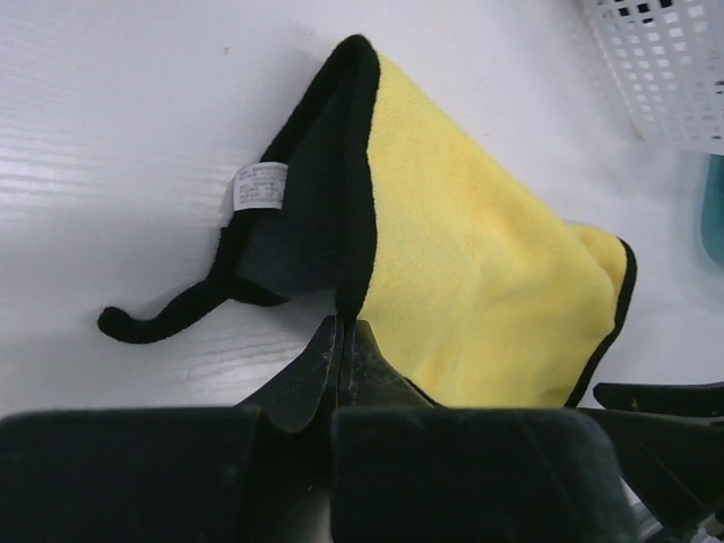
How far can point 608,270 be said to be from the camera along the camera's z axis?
1.045 feet

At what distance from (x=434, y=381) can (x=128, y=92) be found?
0.659 feet

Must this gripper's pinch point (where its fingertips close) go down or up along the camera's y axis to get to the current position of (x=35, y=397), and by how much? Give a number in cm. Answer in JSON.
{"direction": "down", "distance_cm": 2.6}

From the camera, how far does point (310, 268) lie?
186 mm

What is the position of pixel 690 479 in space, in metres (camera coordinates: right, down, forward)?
(0.180, 0.111, 0.242)

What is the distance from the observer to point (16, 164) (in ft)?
0.480

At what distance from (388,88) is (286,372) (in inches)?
5.85

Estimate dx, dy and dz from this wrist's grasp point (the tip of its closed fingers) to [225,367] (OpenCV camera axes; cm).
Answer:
(-5.5, 2.3, 4.3)

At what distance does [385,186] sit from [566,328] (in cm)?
20.1

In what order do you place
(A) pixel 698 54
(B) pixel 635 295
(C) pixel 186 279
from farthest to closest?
(B) pixel 635 295
(A) pixel 698 54
(C) pixel 186 279

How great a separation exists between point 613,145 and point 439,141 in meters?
0.214

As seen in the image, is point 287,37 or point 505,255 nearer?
point 287,37

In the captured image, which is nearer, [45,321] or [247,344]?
[45,321]

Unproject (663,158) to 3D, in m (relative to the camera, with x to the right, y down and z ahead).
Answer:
(0.271, -0.108, 0.398)

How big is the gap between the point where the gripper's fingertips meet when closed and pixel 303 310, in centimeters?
6.6

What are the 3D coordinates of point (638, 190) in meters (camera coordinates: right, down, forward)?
(0.236, -0.075, 0.379)

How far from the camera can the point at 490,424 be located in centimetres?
3.3

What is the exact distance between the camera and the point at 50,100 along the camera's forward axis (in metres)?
0.150

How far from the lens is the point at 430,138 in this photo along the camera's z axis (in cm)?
21.2

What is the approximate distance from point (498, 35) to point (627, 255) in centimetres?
18.7

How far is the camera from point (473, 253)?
0.231m

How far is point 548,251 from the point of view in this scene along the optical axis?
27.2 cm

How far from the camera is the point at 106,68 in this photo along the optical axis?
158 mm

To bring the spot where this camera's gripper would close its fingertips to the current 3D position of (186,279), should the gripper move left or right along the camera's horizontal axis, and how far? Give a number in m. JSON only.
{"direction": "left", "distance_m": 0.067}

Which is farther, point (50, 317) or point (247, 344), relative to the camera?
point (247, 344)

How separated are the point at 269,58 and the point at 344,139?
0.164 ft

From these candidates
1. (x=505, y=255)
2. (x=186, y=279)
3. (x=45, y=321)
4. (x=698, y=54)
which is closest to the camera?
(x=45, y=321)
